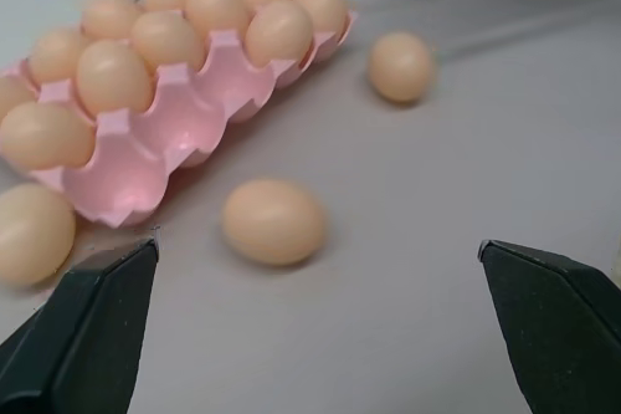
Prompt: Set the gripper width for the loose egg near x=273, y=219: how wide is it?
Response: I'd put it at 4.8 centimeters.

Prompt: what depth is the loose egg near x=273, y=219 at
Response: Somewhere near 20.9 centimeters.

